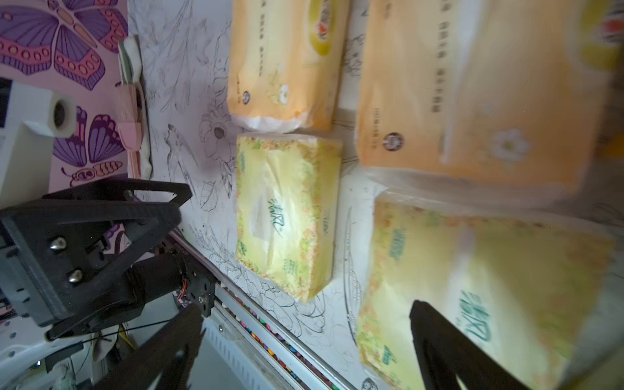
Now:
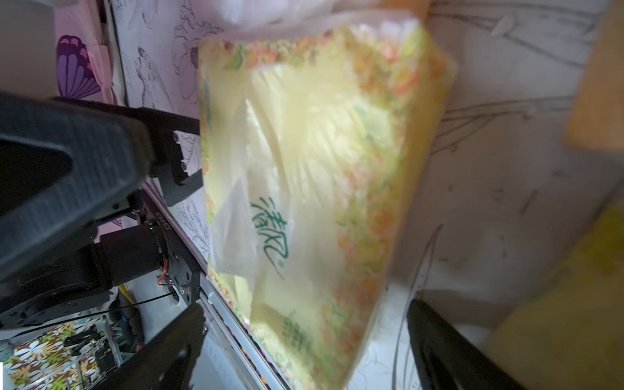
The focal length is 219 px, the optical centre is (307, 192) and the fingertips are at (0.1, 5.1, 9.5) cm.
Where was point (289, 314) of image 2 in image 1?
[286, 256]
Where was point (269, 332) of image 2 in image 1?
[276, 271]
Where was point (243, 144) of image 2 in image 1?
[263, 178]
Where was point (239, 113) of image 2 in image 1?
[261, 166]
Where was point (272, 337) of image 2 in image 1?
[278, 273]
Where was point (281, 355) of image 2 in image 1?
[284, 281]
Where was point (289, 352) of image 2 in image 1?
[287, 278]
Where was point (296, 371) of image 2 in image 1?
[291, 286]
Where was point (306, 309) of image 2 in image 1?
[293, 248]
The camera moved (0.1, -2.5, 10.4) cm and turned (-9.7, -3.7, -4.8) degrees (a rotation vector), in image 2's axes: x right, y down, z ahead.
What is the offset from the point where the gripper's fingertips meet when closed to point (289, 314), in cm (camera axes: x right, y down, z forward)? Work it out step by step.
Match in image 1: (286, 256)
Lens distortion: small
Corrected for the turn = (286, 256) rotated by (9.7, 3.7, 4.8) degrees = (297, 216)
Disparity in y = 216 − 314 = -98 px
Pixels from centre = 216 − 192 = 24 px
Depth = (focal length × move down − pixels from centre × move ahead) / disparity = (219 × (-2.5) − 24 × 10.4) / (-98) = (-547.5 − 249.6) / (-98) = -797.1 / (-98) = 8.1 cm
Right of the camera ≈ -0.6 cm
Down from the camera ≈ 4.2 cm
Offset = (right, down, depth) − fingertips = (-0.6, 4.2, 8.1) − (0.1, 5.1, 9.5) = (-0.7, -0.9, -1.4) cm
Would closing now pinch that exact spot? maybe
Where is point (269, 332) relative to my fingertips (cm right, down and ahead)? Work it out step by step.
Match in image 1: (276, 271)
Lens distortion: small
Corrected for the turn = (276, 271) rotated by (9.7, 3.7, 4.8) degrees = (287, 229)
Disparity in y = 229 − 332 = -103 px
Pixels from centre = 229 − 192 = 37 px
Depth = (focal length × move down − pixels from centre × move ahead) / disparity = (219 × (-2.5) − 37 × 10.4) / (-103) = (-547.5 − 384.8) / (-103) = -932.3 / (-103) = 9.1 cm
Right of the camera ≈ -1.6 cm
Down from the camera ≈ 5.4 cm
Offset = (right, down, depth) − fingertips = (-1.6, 5.4, 9.1) − (0.1, 5.1, 9.5) = (-1.7, 0.3, -0.4) cm
Would closing now pinch that exact spot? yes
